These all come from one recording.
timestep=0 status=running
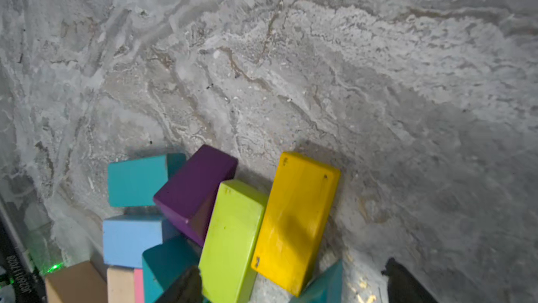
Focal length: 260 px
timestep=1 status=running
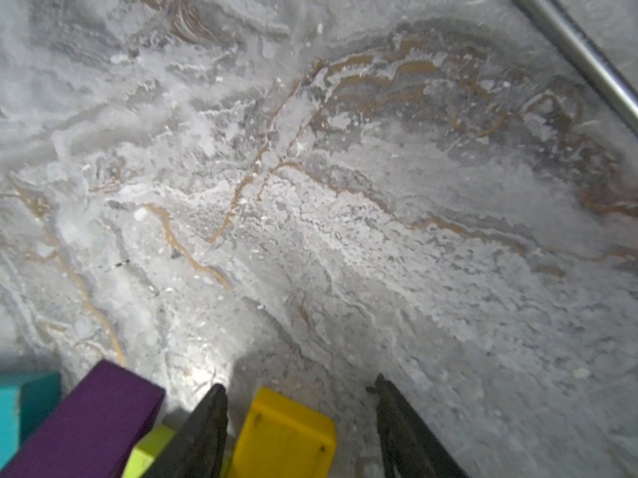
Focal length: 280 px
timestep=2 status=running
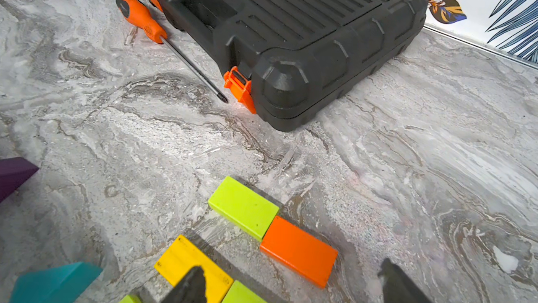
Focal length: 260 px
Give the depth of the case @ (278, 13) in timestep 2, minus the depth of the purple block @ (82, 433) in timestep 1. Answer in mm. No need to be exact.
220
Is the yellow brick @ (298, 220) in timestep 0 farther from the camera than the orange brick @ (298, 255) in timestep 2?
No
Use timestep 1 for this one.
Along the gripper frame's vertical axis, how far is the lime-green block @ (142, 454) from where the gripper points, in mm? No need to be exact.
down: 3
